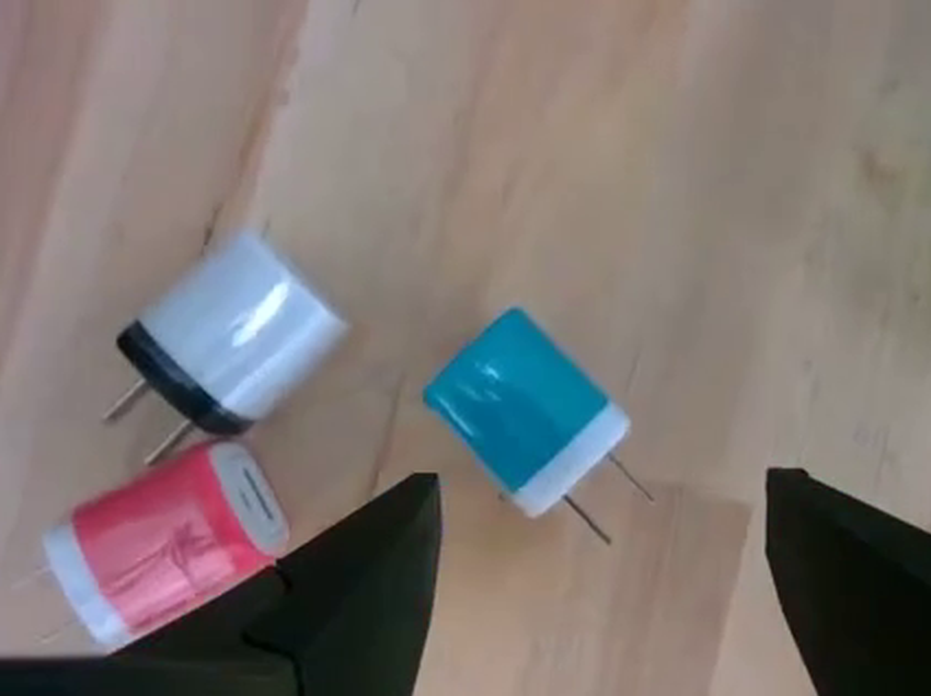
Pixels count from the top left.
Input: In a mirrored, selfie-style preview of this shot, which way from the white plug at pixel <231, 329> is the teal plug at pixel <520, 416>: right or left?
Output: Left
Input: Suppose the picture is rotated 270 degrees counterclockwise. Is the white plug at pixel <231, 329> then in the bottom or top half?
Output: Top
